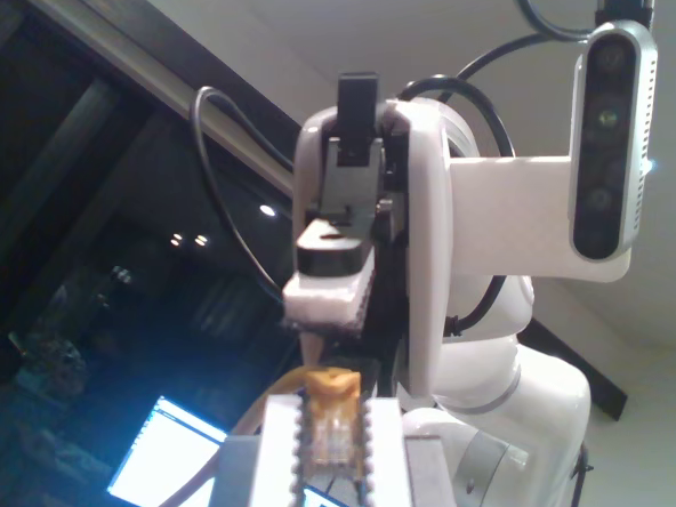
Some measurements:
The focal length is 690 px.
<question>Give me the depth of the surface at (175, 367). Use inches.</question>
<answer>102.9in.</answer>
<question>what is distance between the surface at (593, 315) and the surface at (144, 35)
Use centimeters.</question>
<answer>220.5cm.</answer>
